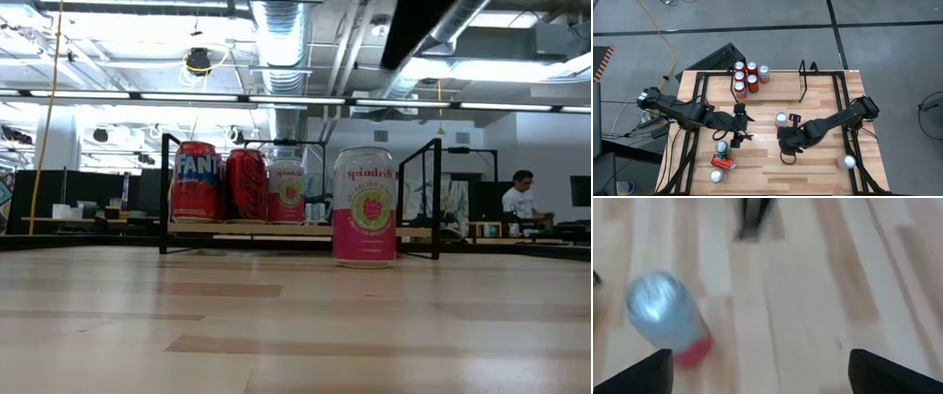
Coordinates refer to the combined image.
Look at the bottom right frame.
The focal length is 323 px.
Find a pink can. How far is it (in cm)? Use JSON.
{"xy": [664, 315], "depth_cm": 30.7}
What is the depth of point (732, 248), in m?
0.475
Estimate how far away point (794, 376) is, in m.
0.363
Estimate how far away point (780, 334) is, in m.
0.391
